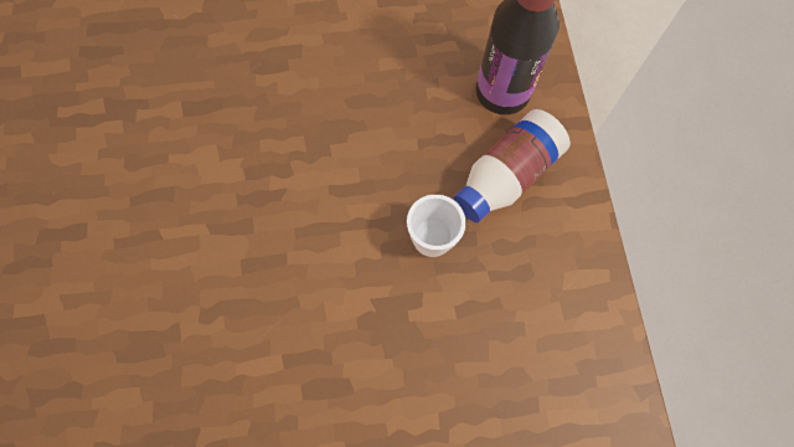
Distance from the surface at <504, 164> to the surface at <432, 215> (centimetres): 7.4
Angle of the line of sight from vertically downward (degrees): 19
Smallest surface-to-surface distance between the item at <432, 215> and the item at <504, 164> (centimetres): 0.9
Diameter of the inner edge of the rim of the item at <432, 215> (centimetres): 4.0
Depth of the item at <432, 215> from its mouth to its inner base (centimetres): 3.6
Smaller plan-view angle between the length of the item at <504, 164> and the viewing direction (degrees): 42
